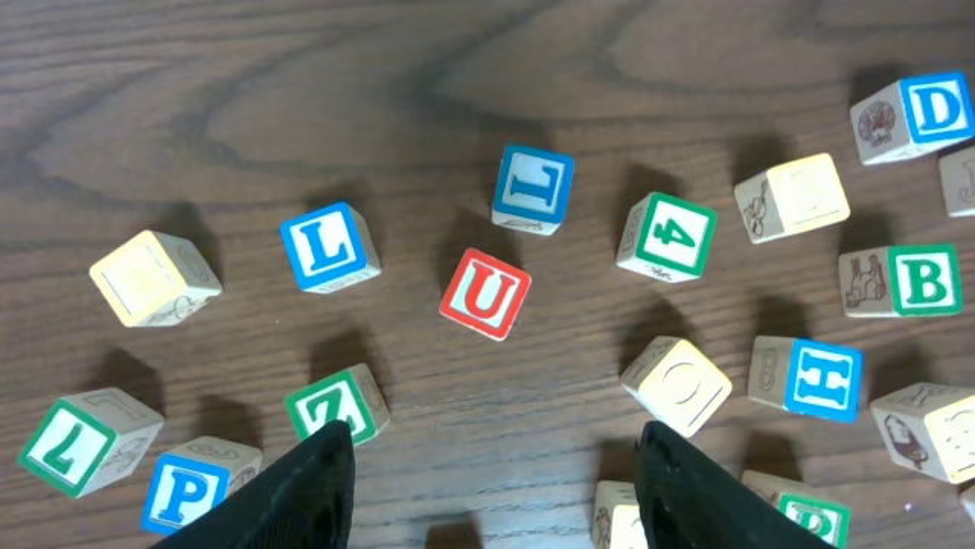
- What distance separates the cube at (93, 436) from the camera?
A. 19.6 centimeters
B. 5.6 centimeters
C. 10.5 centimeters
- A
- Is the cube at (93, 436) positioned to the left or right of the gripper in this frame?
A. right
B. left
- B
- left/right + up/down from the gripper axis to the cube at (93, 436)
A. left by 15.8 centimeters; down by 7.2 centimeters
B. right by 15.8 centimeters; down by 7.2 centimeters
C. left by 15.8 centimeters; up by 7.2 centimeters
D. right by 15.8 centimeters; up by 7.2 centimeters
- A
